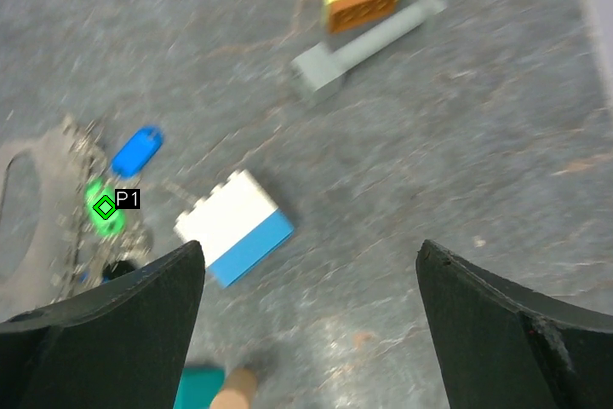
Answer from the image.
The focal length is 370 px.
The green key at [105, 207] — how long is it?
around 4.9 cm
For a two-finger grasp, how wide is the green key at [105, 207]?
Approximately 2.6 cm.
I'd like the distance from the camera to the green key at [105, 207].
About 28.9 cm.
